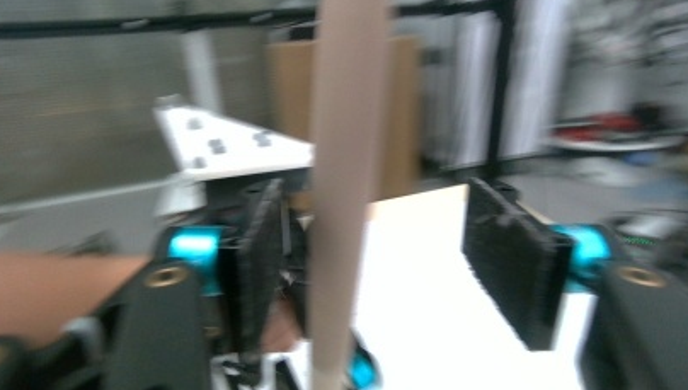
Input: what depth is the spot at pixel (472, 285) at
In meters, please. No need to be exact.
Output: I'd say 0.48 meters.
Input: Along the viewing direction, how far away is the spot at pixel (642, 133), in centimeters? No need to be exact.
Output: Its depth is about 246 centimeters.
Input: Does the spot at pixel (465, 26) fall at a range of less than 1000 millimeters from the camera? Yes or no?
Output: No
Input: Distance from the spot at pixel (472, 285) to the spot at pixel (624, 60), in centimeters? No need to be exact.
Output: Around 280 centimeters.
